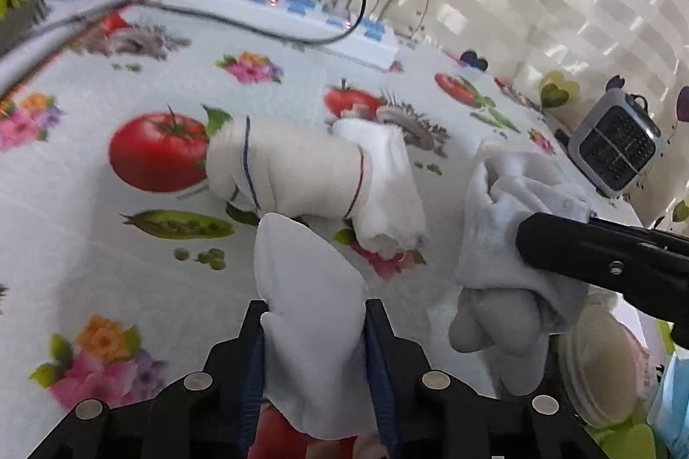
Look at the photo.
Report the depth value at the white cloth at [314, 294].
Roughly 0.107 m.
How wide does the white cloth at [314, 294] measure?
That'd be about 0.030 m.
